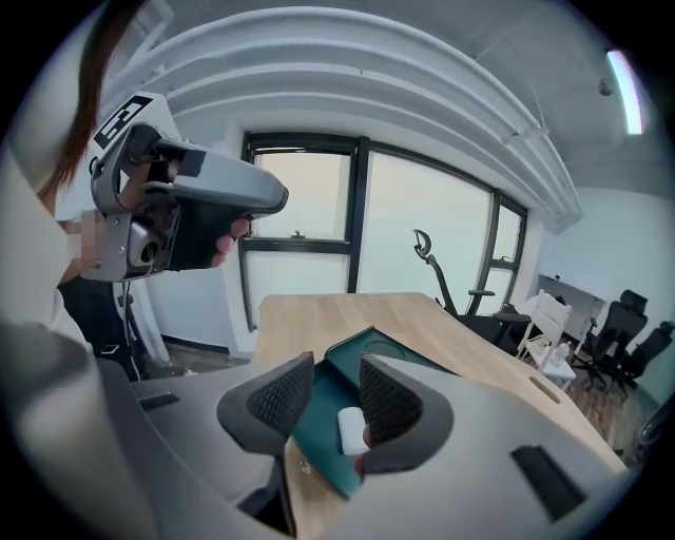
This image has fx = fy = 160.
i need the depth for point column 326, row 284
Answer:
53.8 in
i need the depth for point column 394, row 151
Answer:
42.9 in
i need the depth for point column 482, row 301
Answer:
70.1 in
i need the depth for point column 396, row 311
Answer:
23.9 in
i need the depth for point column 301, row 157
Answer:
41.1 in
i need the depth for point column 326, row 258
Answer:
51.1 in
